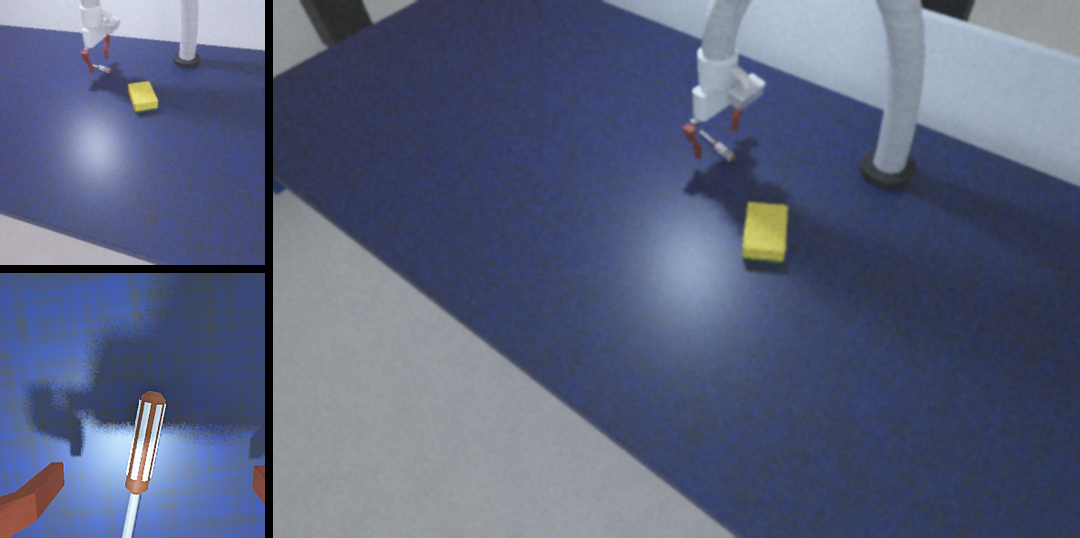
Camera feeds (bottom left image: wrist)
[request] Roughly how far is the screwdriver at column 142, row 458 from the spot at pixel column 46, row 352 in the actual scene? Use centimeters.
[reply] 7.5 cm.
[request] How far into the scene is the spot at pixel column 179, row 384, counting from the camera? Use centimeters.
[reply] 14.1 cm.
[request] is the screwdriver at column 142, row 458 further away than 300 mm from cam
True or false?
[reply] False.
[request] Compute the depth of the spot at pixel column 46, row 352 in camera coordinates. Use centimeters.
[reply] 14.6 cm.
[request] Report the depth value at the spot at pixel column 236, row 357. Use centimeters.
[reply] 13.5 cm.
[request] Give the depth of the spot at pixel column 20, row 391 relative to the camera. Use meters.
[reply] 0.151 m.
